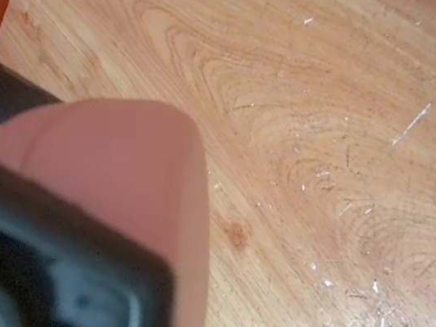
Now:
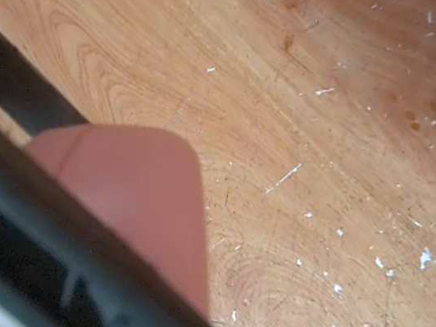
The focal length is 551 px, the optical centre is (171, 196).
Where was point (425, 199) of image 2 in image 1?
out of view
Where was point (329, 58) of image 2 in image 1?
out of view
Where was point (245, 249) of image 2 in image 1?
[377, 212]
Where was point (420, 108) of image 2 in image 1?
out of view
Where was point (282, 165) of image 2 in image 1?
[407, 110]
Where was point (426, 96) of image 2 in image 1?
out of view
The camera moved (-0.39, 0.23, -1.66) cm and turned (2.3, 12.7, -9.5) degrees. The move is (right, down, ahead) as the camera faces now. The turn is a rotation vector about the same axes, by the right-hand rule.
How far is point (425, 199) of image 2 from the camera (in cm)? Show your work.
Same point in image 1: out of view, so can't triangulate
Depth by eye ≈ 23.0 cm
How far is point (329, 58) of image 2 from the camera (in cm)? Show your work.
Same point in image 1: out of view, so can't triangulate
Depth by eye ≈ 26.5 cm
